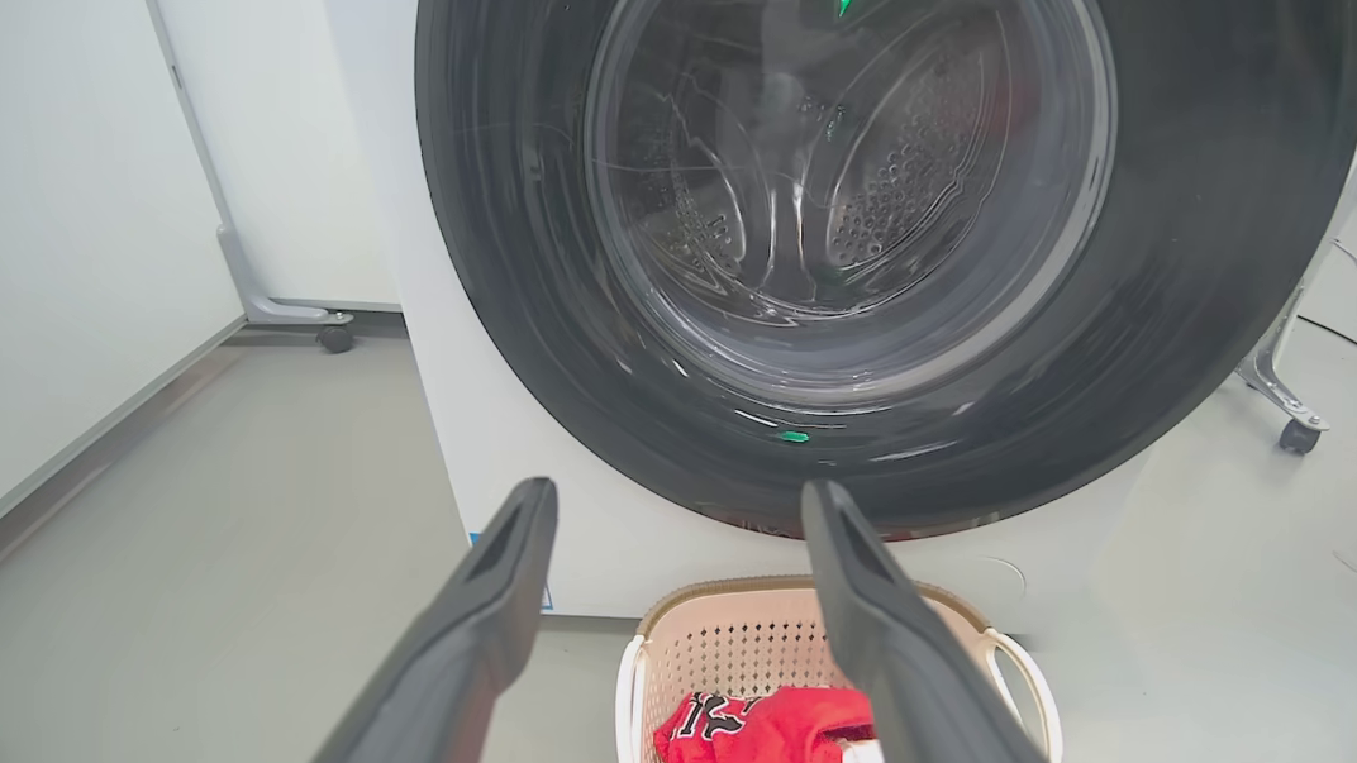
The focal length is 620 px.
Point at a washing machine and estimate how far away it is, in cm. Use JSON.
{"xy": [857, 215], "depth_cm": 43.2}
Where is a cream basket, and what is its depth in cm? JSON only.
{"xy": [733, 633], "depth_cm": 52.3}
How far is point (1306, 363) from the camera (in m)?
1.13
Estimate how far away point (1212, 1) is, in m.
0.28
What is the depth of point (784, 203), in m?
0.44
